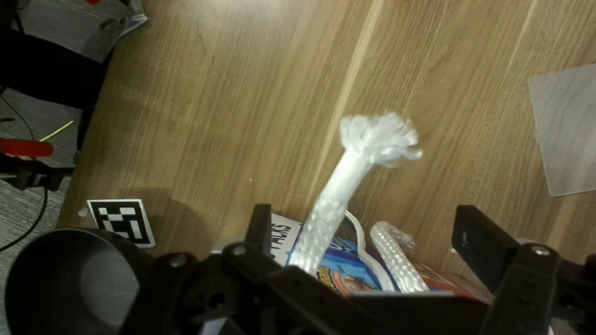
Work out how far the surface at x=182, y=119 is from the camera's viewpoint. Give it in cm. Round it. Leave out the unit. 42
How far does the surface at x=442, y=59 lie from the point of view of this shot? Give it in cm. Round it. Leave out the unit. 39
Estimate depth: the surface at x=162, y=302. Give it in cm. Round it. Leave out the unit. 9
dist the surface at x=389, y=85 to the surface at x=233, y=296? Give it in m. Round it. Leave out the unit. 0.33
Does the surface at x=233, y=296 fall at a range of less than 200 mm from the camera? Yes
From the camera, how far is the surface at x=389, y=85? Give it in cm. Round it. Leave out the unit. 39
